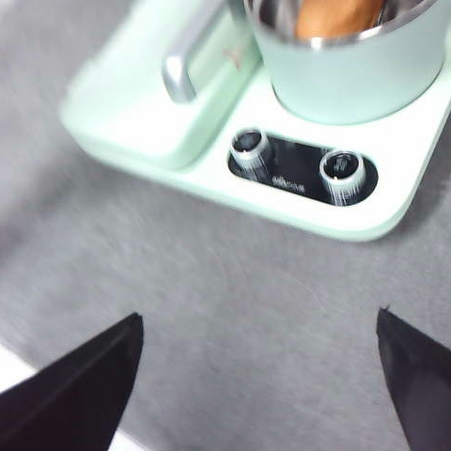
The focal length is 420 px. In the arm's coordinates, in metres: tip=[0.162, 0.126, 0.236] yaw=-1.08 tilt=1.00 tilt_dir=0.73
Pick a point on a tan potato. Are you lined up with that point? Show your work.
Tan potato: at (323, 18)
Going straight down, the gripper lands at: (367, 431)
Offset right in the picture: about 0.024 m (measured parallel to the ground, though from here the point appears left of the landing spot)
Offset up in the picture: about 0.253 m
Picture right, in the arm's axes = (cos(yaw), sin(yaw)) = (cos(-1.08), sin(-1.08)) = (0.471, -0.882)
Picture up, in the arm's axes = (-sin(yaw), cos(yaw)) = (0.882, 0.471)
Move = offset right * picture right + offset up * picture up = 0.024 * (0.471, -0.882) + 0.253 * (0.882, 0.471) = (0.234, 0.098) m
New position = tip + move = (0.162, 0.126) + (0.234, 0.098) = (0.396, 0.224) m
Length of the move = sqrt(0.234^2 + 0.098^2) = 0.254 m
Lined up (within 0.02 m)? 0.254 >= 0.02, so no
